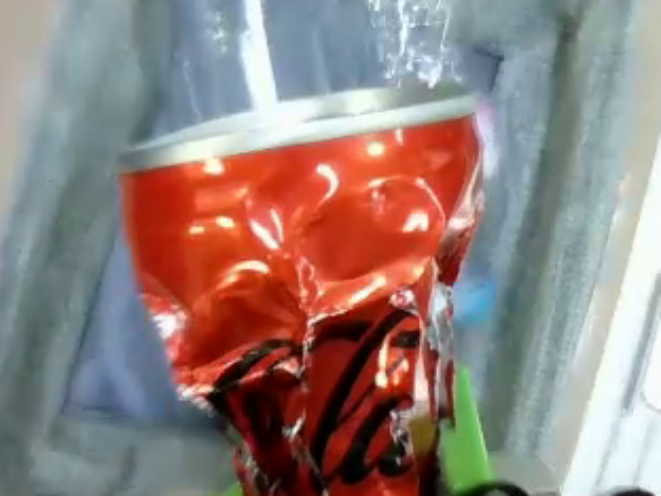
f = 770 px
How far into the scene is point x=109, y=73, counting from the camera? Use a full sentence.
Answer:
The distance between the lens and point x=109, y=73 is 27.0 cm.
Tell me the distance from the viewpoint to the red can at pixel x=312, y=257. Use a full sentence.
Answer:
The red can at pixel x=312, y=257 is at a depth of 11.0 cm.
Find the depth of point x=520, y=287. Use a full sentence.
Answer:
The camera is separated from point x=520, y=287 by 34.7 cm.
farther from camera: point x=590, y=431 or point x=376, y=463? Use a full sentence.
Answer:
Comparing point x=376, y=463 and point x=590, y=431, the more distant object is point x=590, y=431.
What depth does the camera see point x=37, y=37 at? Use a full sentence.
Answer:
The range from the camera to point x=37, y=37 is 35.1 cm.
